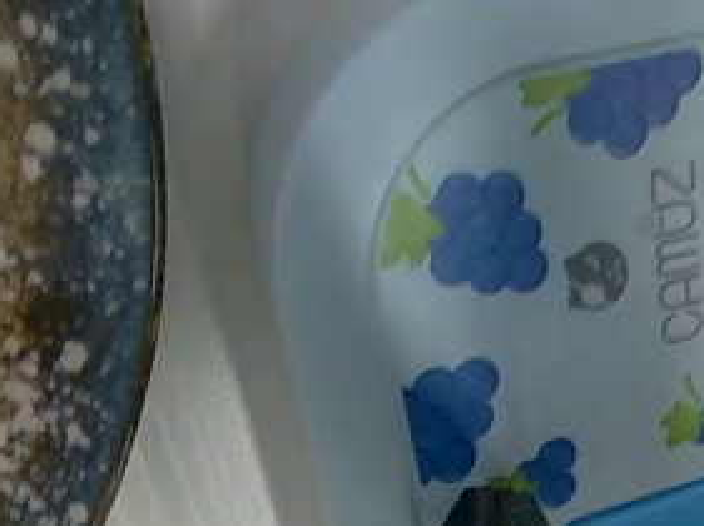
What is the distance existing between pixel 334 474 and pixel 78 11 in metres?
0.073

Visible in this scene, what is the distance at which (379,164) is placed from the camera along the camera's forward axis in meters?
0.129

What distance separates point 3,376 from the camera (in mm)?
163

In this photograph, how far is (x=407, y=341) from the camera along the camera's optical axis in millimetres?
135

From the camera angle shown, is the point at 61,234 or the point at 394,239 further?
the point at 61,234

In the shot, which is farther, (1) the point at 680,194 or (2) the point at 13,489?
(2) the point at 13,489

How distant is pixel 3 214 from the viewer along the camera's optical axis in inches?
6.21

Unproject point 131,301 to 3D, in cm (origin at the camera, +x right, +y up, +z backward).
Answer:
(-3.3, -0.6, -15.7)

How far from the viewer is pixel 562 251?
0.137 m

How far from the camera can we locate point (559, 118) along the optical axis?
132 millimetres

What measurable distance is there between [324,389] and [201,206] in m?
0.051

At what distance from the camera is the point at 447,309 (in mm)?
135

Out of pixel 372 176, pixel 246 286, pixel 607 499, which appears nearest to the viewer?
pixel 372 176

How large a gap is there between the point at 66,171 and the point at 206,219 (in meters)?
0.027

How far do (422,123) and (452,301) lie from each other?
0.96 inches

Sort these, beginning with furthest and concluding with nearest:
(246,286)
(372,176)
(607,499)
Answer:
(246,286)
(607,499)
(372,176)

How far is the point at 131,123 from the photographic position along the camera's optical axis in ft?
0.491

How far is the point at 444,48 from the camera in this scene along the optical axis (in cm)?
12.7

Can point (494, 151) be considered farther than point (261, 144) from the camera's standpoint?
No

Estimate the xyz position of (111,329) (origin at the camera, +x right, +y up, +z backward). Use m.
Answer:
(-0.037, -0.011, -0.158)

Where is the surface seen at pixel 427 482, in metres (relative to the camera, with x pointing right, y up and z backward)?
(0.011, -0.032, -0.142)

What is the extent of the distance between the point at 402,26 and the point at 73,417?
0.082 m

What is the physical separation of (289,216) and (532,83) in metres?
0.036
